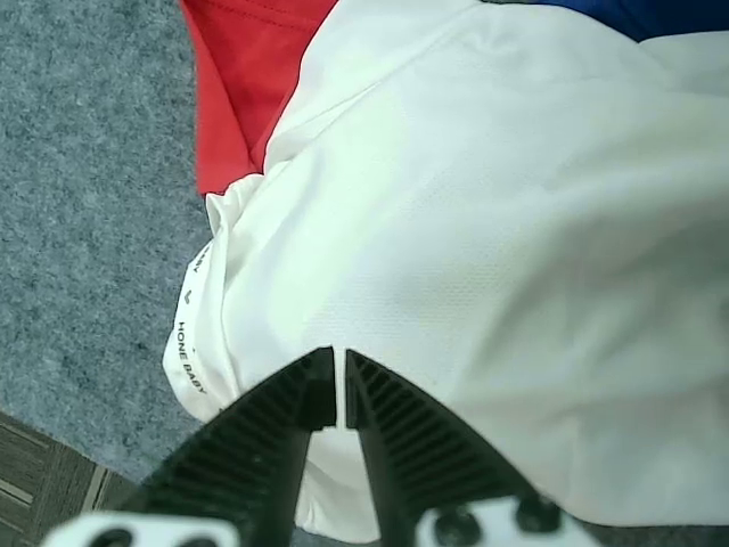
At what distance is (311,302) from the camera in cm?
15.5

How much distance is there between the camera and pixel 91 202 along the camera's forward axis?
0.260m

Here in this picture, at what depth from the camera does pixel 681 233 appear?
0.491ft

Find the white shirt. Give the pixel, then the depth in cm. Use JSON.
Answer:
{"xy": [478, 252], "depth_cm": 14.5}

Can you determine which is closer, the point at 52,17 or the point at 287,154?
the point at 287,154

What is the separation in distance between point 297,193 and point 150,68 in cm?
12.4

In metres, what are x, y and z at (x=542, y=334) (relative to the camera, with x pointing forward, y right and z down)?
(0.148, 0.052, 0.017)

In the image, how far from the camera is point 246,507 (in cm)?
8.0

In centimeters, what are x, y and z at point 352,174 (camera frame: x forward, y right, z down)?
(16.5, -0.3, -3.2)

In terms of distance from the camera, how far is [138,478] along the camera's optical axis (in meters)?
0.285

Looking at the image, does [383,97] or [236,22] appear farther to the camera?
[236,22]

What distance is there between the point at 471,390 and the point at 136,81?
0.211 meters

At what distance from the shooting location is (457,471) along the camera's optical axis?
0.087 meters

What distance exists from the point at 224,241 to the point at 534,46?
12.2 centimetres

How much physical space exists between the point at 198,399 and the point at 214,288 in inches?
1.59

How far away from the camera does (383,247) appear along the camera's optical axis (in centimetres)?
15.2

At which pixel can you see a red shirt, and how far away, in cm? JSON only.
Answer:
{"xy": [245, 68], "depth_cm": 22.7}

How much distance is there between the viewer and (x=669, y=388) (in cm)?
16.5

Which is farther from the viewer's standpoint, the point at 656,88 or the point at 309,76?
the point at 309,76
